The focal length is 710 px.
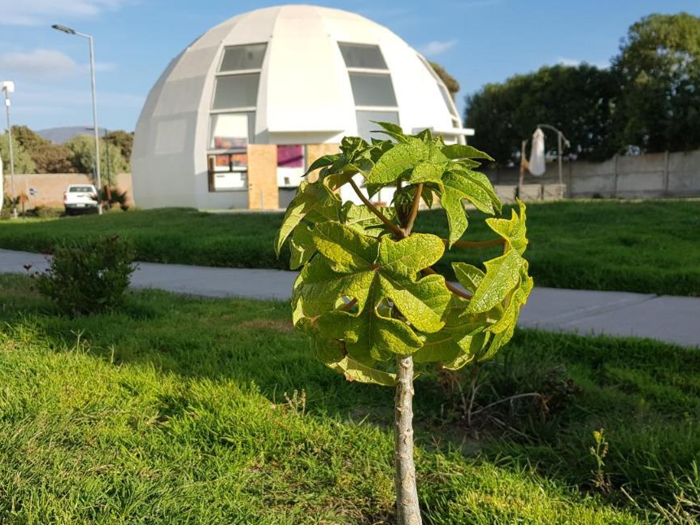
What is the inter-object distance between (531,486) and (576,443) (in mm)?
427

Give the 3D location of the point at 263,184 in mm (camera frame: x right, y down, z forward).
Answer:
(-3110, -2786, 25757)

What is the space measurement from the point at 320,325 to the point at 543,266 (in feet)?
20.1

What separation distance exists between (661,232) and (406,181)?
27.6 feet

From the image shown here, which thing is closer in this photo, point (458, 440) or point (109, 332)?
point (458, 440)

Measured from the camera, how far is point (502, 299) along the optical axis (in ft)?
3.80

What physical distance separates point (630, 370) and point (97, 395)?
265 cm

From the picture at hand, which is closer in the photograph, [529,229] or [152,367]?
[152,367]

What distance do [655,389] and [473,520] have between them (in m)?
1.62

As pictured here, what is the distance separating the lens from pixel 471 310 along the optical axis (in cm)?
109

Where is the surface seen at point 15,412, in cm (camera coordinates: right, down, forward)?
(-143, 64, 300)

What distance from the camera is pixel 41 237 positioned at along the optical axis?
40.0 ft

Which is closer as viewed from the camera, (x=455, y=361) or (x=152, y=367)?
(x=455, y=361)

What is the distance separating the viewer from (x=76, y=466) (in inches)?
98.6

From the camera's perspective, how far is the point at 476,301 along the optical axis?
1073 mm

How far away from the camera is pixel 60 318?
4764mm

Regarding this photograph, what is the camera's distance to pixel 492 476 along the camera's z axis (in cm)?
239

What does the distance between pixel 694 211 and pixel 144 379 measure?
9.73 m

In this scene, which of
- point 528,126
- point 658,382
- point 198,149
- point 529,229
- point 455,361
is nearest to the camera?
point 455,361

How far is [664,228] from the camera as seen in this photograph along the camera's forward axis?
29.1 feet

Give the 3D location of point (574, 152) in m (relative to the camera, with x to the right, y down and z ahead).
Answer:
(13.66, -6.69, 44.03)

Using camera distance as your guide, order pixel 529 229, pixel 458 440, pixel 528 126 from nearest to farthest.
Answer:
pixel 458 440, pixel 529 229, pixel 528 126

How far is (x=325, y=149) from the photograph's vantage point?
26.2 meters
